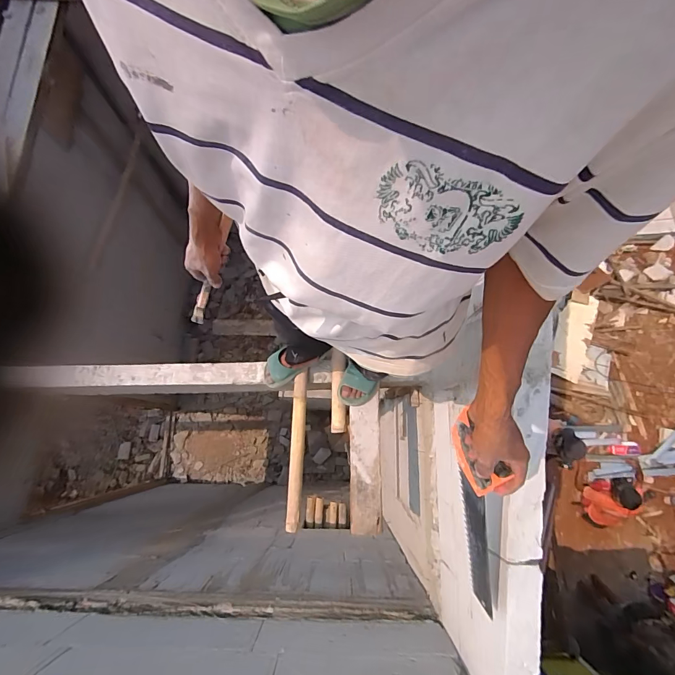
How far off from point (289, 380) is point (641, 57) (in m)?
1.422

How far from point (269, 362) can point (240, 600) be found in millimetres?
894

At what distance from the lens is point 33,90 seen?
1974mm

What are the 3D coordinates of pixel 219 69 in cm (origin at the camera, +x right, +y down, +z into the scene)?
(-6.7, -15.1, 20.9)

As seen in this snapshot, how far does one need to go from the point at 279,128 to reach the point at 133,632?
1.582m

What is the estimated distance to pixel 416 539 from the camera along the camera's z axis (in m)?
1.753

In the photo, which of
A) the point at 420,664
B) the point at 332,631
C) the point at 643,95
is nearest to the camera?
the point at 643,95

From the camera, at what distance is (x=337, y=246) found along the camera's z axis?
0.280m

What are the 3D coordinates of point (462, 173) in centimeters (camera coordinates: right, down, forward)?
(6.7, -8.7, 19.8)

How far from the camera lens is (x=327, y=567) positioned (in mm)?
2035

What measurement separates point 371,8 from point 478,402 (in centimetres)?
46.9

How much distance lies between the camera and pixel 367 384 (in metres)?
1.392

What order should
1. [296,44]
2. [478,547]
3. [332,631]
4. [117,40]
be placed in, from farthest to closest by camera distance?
1. [332,631]
2. [478,547]
3. [117,40]
4. [296,44]

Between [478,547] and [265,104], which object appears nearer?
[265,104]

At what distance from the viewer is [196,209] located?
58.6 centimetres

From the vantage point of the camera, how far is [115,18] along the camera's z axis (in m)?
0.221

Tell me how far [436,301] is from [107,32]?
290mm

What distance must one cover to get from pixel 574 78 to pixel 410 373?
492 mm

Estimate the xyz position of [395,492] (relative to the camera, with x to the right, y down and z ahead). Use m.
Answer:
(0.356, 0.957, 2.290)

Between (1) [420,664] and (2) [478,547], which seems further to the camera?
(1) [420,664]

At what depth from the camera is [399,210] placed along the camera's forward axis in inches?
9.09

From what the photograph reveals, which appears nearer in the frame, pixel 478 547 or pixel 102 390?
pixel 478 547

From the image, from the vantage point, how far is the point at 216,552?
1.992m
